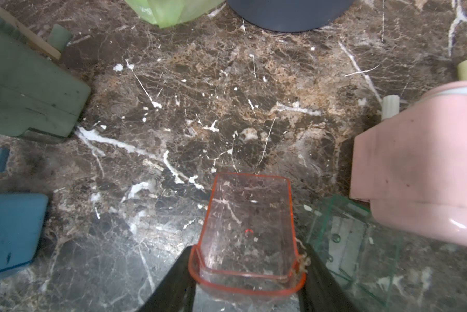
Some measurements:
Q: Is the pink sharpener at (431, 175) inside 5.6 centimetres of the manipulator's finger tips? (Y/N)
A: N.
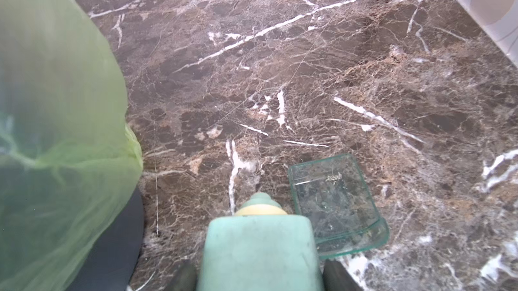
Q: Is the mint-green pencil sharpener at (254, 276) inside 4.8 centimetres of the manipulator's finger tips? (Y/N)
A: Y.
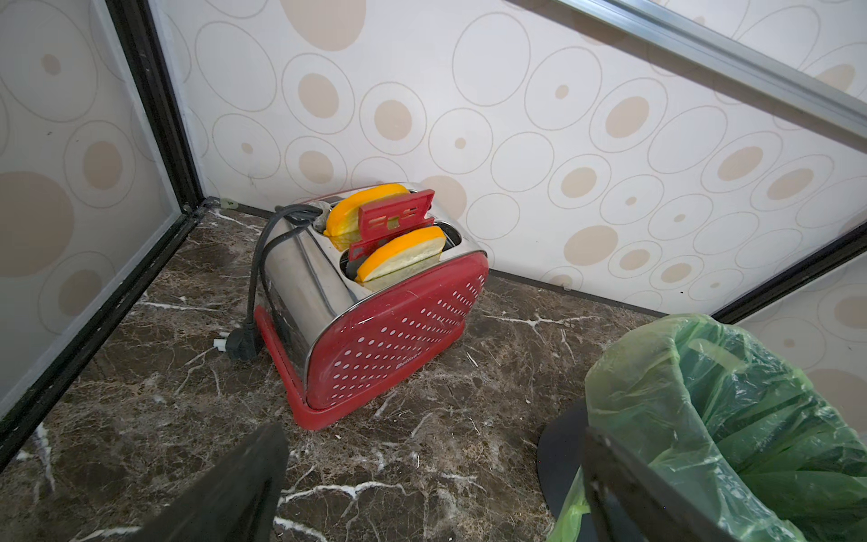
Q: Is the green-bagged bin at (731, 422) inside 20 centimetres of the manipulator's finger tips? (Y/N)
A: N.
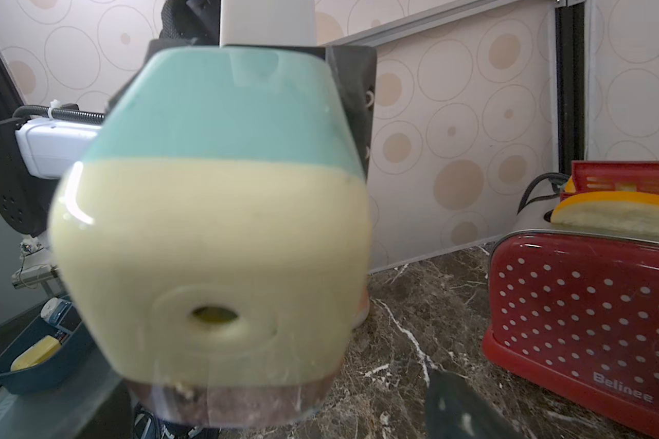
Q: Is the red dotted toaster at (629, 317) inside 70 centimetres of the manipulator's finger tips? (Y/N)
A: Y.
